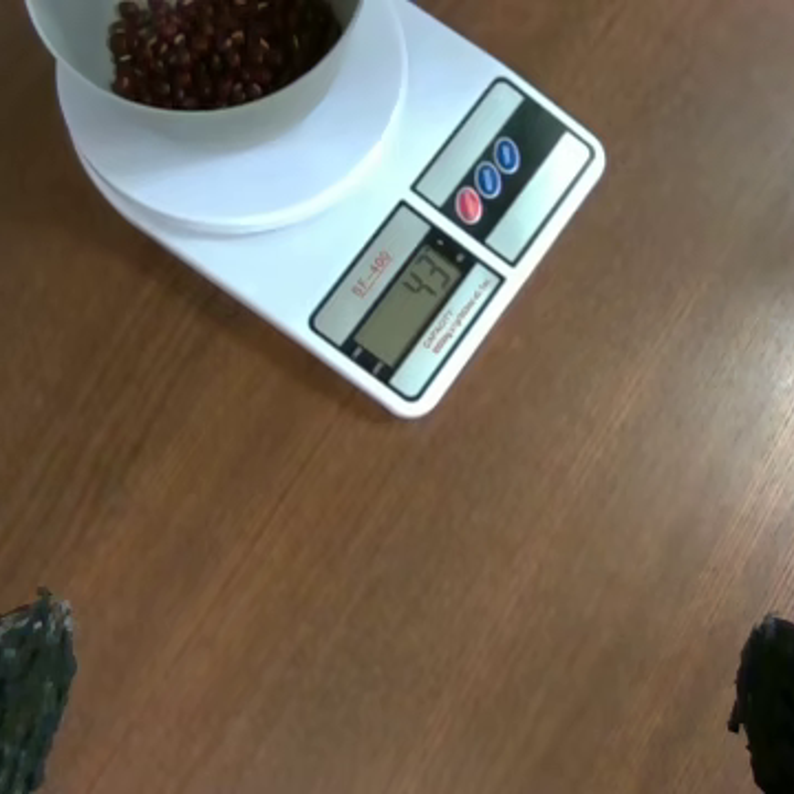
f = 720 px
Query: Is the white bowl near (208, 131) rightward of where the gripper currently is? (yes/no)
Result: No
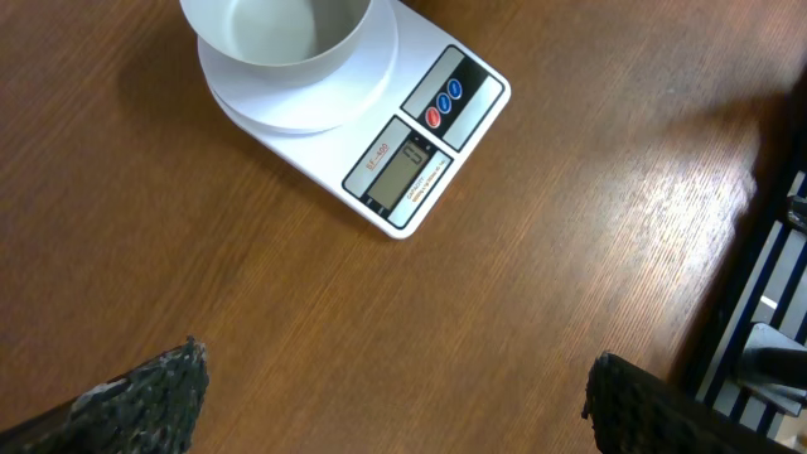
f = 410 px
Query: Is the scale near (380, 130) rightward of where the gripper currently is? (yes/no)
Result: No
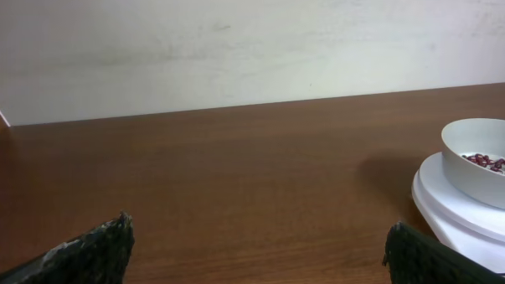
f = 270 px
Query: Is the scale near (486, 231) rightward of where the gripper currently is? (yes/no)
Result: Yes
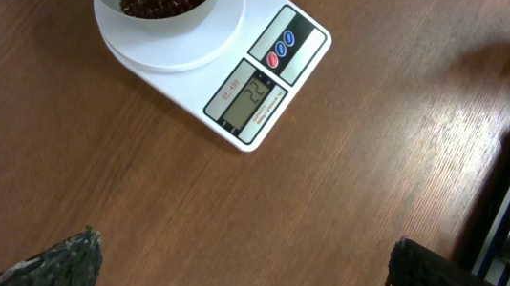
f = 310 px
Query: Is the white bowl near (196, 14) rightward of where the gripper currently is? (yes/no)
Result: No
